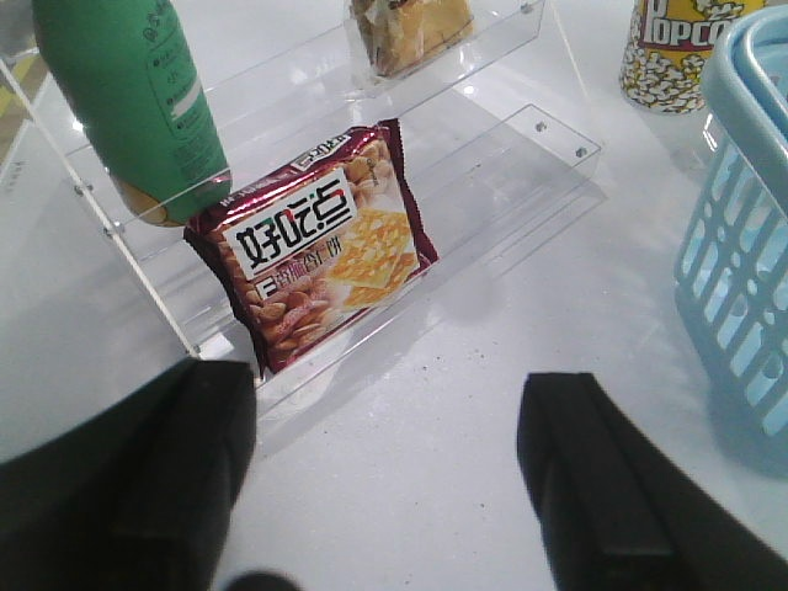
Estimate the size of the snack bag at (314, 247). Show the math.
Real span ≈ 13.3 cm
Edges: (229, 298), (409, 191)
Span in pixels = √((409 − 229)² + (298 − 191)²) = 209 px
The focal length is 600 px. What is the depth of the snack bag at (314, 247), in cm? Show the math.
Distance = focal length × real span / span in pixels = 600 × 13.3 / 209 = 38.2 cm
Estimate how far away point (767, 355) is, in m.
0.33
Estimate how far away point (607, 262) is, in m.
0.46
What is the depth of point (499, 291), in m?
0.45
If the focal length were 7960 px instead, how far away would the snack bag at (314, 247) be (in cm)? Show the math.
Distance = focal length × real span / span in pixels = 7960 × 13.3 / 209 = 506.5 cm
